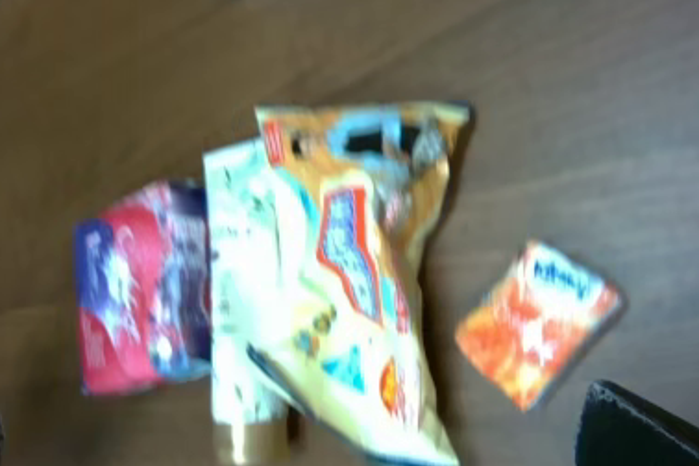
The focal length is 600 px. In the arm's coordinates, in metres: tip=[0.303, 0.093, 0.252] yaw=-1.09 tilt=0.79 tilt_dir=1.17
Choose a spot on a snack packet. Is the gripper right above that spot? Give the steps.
Snack packet: at (551, 304)
Spot straight below the gripper: (549, 326)
Offset right in the picture ≈ 0.002 m
Offset up in the picture ≈ 0.011 m
Picture right, in the arm's axes = (cos(yaw), sin(yaw)) = (cos(-1.09), sin(-1.09)) = (0.462, -0.887)
Picture up, in the arm's axes = (-sin(yaw), cos(yaw)) = (0.887, 0.462)
Move = offset right × picture right + offset up × picture up = 0.002 × (0.462, -0.887) + 0.011 × (0.887, 0.462) = (0.011, 0.003) m
Target = tip + move = (0.303, 0.093) + (0.011, 0.003) = (0.314, 0.096) m
Distance to move = √(0.011² + 0.003²) = 0.011 m
Lined up (within 0.02 m)? 0.011 < 0.02, so yes
